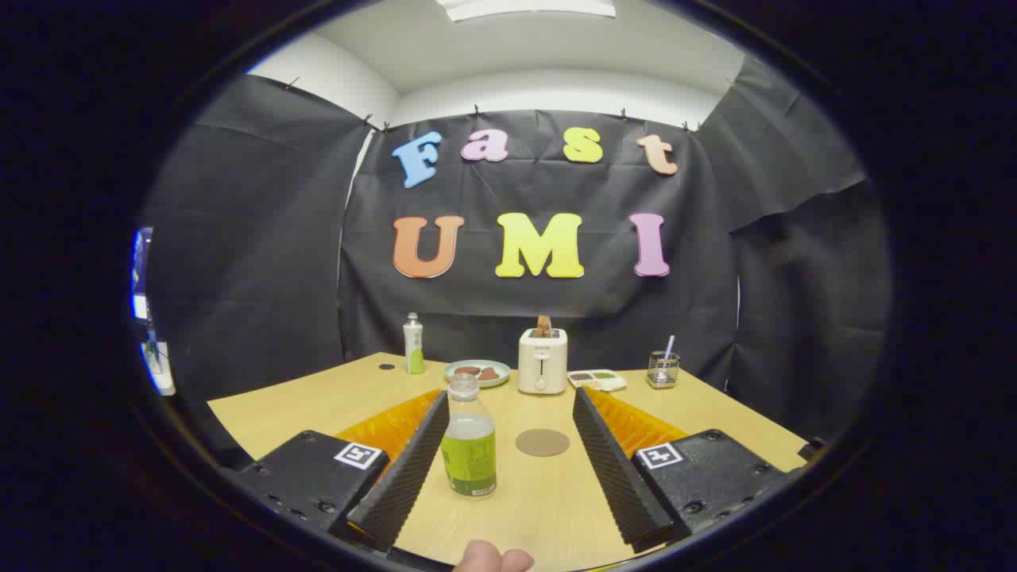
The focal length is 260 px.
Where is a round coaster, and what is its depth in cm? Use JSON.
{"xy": [543, 442], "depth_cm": 34.3}
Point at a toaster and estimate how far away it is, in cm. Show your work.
Position in the image: (542, 361)
Edges: (518, 361), (566, 361)
Size in the image = 566 − 518 = 48 px
Physical size ≈ 11.4 cm
Distance from the camera = focal length × physical size ÷ size in the image = 260 × 11.4 ÷ 48 = 61.8 cm
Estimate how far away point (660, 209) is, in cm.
88.2
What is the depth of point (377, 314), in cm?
92.7
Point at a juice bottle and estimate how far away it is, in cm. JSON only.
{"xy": [469, 445], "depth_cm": 18.9}
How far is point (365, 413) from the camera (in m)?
0.38
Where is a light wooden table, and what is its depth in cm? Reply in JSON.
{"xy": [334, 405], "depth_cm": 37.7}
